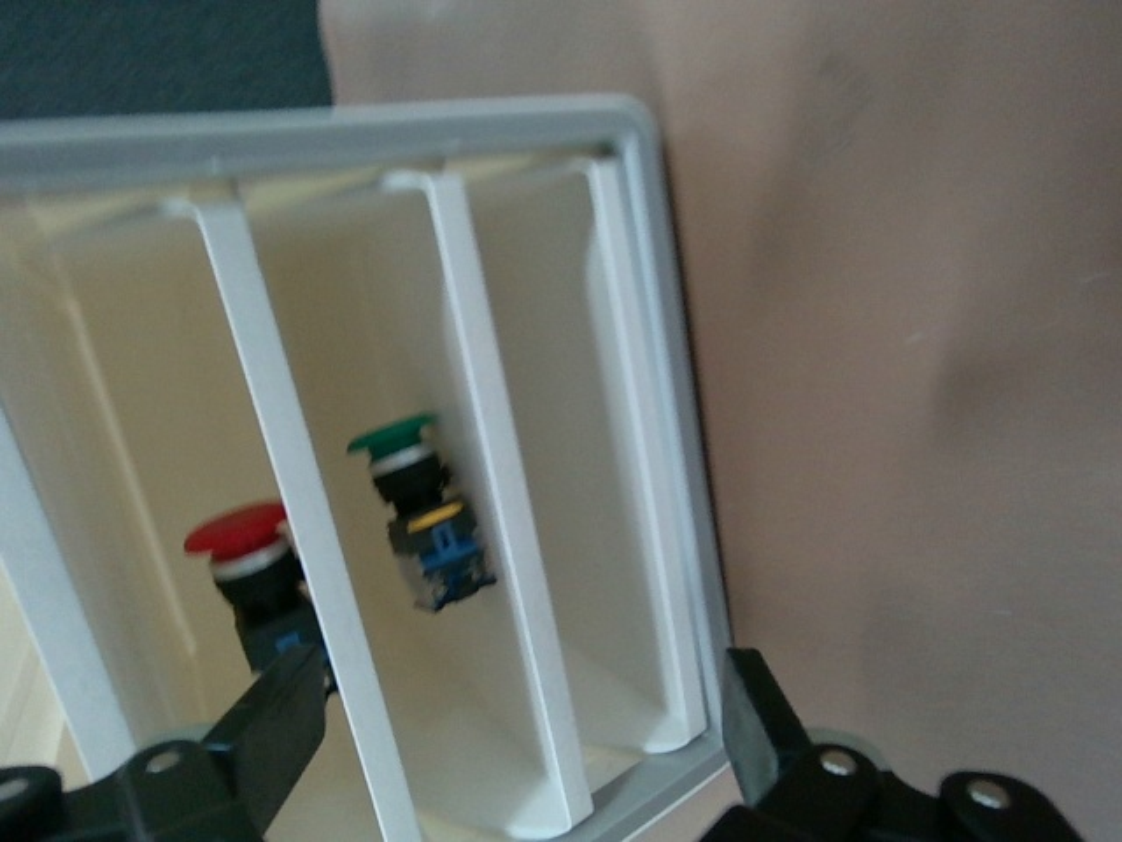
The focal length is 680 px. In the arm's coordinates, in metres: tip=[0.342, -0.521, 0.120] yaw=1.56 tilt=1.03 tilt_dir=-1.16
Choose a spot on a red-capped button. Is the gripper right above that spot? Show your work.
Red-capped button: at (242, 530)
Where the gripper would land: (852, 518)
Offset right in the image ≈ -0.133 m
Offset up in the image ≈ -0.012 m
Image right, in the arm's axes = (cos(yaw), sin(yaw)) = (cos(1.56), sin(1.56)) = (0.011, 1.000)
Image up, in the arm's axes = (-sin(yaw), cos(yaw)) = (-1.000, 0.011)
Move = offset right * image right + offset up * image up = -0.133 * (0.011, 1.000) + (-0.012) * (-1.000, 0.011) = (0.011, -0.133) m
Goal = tip + move = (0.342, -0.521) + (0.011, -0.133) = (0.353, -0.654) m
Distance to move = sqrt(0.011^2 + (-0.133)^2) = 0.133 m
Lined up (within 0.02 m)? 0.133 >= 0.02, so no
